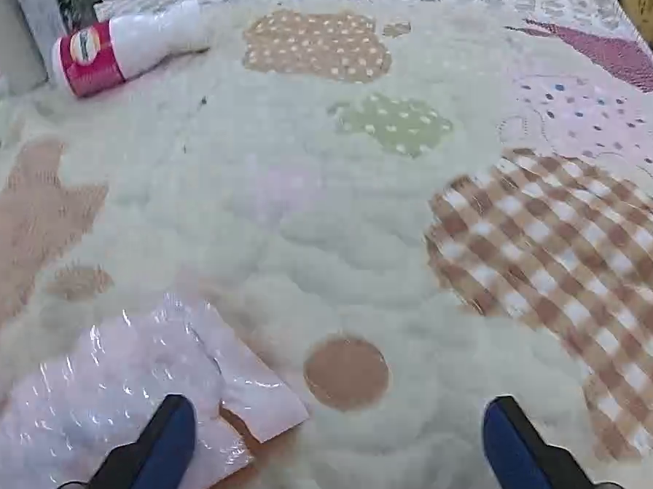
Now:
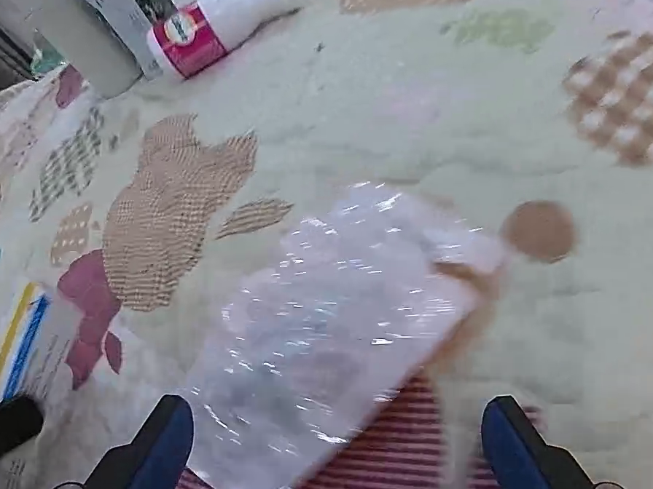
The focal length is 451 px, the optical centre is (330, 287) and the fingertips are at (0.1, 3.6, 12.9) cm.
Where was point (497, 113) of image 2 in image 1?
[346, 221]
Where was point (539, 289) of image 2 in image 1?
[323, 440]
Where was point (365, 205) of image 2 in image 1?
[172, 315]
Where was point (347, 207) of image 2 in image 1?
[156, 311]
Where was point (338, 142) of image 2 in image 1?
[176, 220]
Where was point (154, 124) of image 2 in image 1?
[31, 143]
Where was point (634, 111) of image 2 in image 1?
[504, 248]
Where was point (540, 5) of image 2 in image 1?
[448, 101]
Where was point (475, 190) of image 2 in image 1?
[291, 309]
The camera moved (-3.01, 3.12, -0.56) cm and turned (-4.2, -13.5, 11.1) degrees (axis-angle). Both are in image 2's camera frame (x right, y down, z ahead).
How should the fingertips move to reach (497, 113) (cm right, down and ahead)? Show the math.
In image 1: (346, 221)
Lens distortion: too large to triangulate
Depth ≈ 16.9 cm
Right of the camera ≈ 7.0 cm
Down from the camera ≈ -7.3 cm
Offset = (right, down, depth) − fingertips = (7.0, -7.3, 16.9) − (0.1, 3.6, 12.9) = (6.9, -10.9, 4.0) cm
Is that point where the fingertips would close? no
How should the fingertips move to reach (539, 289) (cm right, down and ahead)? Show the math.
In image 1: (323, 440)
Lens distortion: significant, but it mostly cancels in the depth
Without the rotation = (323, 440) rotated by (4.2, 13.5, -11.1) degrees = (456, 396)
Parallax in y = 396 − 289 = 107 px
Pixels from centre = 396 − 287 = 109 px
Depth = (focal length × move down − pixels from centre × move ahead) / parallax = (451 × 3.12 − 109 × (-0.56)) / 107 = (1407.12 − (-61.04)) / 107 = 1468.16 / 107 = 13.7 cm
Right of the camera ≈ 6.9 cm
Down from the camera ≈ 0.1 cm
Offset = (right, down, depth) − fingertips = (6.9, 0.1, 13.7) − (0.1, 3.6, 12.9) = (6.8, -3.5, 0.8) cm
Is that point where the fingertips would close? no
